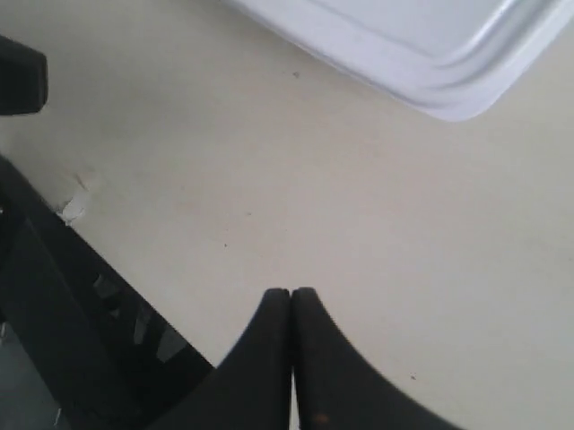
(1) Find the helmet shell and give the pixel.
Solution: The camera can't see the helmet shell from here.
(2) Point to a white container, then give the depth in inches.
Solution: (422, 46), 6.3 inches
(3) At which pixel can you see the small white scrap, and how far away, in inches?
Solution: (73, 207), 15.2 inches
